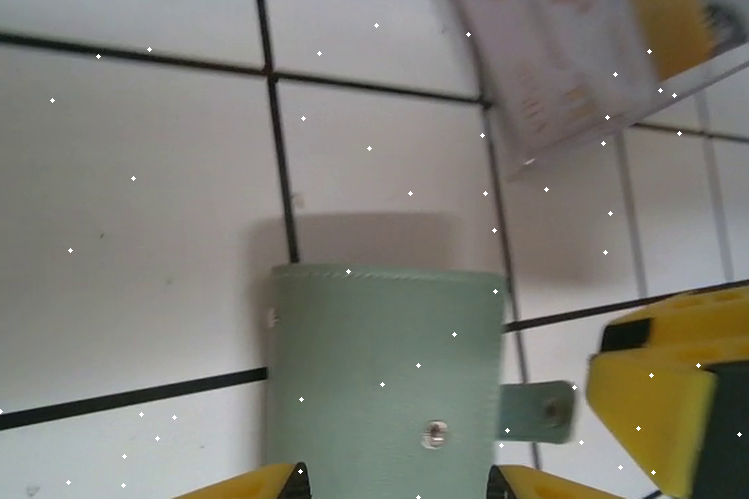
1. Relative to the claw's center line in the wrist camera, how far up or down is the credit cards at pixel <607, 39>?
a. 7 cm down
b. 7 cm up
b.
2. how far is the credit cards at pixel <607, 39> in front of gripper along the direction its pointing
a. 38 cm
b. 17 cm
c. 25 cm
b.
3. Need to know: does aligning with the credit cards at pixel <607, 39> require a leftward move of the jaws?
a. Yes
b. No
b.
